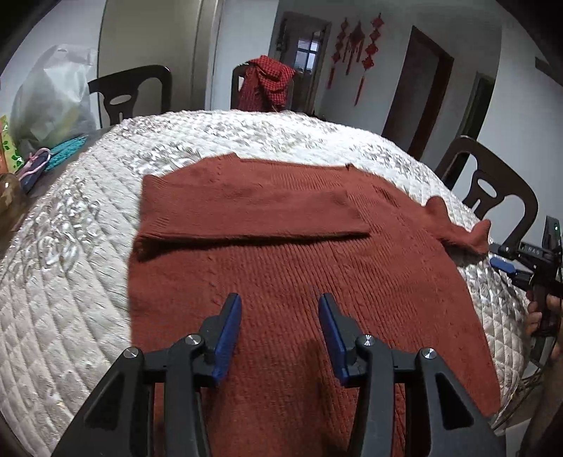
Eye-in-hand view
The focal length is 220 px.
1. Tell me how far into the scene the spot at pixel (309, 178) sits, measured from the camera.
282 millimetres
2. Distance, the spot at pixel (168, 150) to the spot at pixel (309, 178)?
239 millimetres
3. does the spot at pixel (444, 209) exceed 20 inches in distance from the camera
no
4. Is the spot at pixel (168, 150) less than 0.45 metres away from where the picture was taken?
yes
